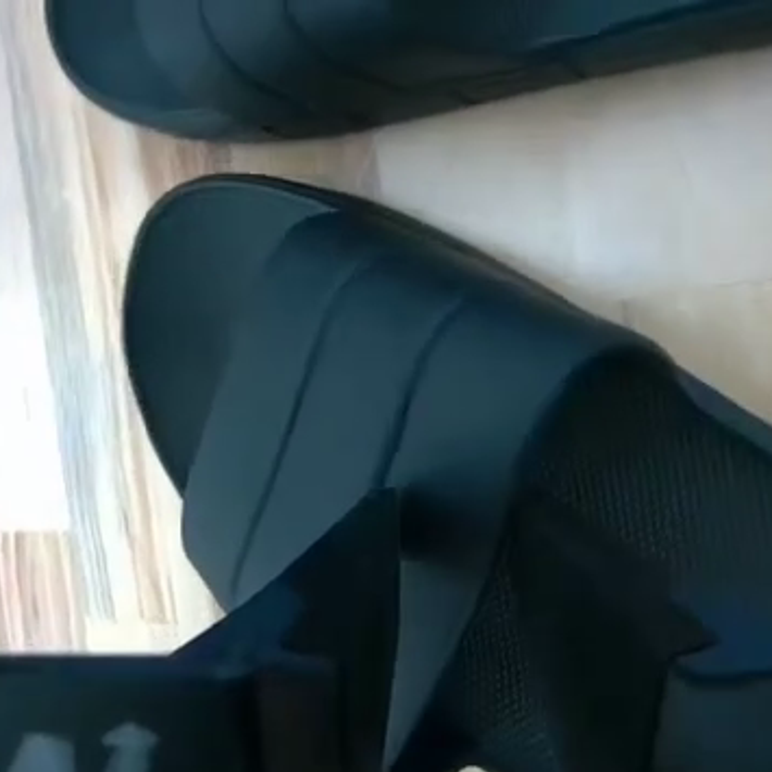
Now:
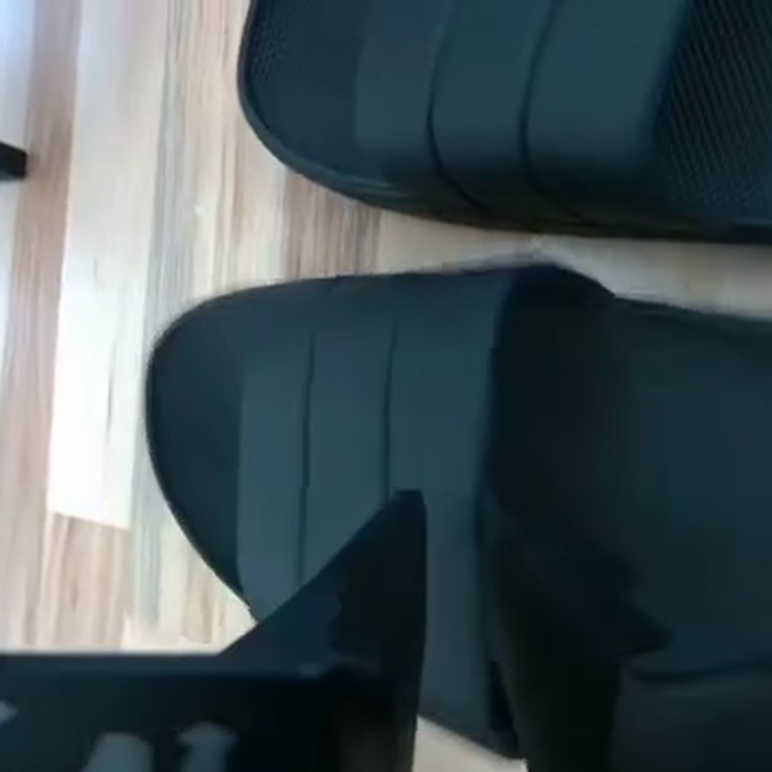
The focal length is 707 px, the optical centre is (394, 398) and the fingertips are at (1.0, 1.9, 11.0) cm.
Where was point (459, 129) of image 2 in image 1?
[229, 17]
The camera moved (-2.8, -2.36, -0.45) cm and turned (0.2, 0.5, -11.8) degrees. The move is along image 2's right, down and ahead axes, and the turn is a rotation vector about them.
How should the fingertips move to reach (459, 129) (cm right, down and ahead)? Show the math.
Match in image 1: (229, 17)
Lens distortion: small
Without the rotation = (229, 17) rotated by (-0.2, -0.5, 11.8) degrees = (304, -7)
Disparity in x = 304 − 459 = -155 px
Pixels from centre = 304 − 394 = -90 px
Depth = (focal length × move right − pixels from centre × move ahead) / disparity = (707 × (-2.8) − (-90) × (-0.45)) / (-155) = (-1979.6 − 40.5) / (-155) = -2020.1 / (-155) = 13.0 cm
Right of the camera = (x − centre x) × depth / focal length = (459 − 394) × 13.0 / 707 = 1.2 cm
Down from the camera = (y − centre y) × depth / focal length = (129 − 398) × 13.0 / 707 = -4.9 cm
From the fingertips = (right, down, depth) − fingertips = (1.2, -4.9, 13.0) − (1.0, 1.9, 11.0) = (0.2, -6.8, 2.0) cm
Would the fingertips close on that exact spot? no
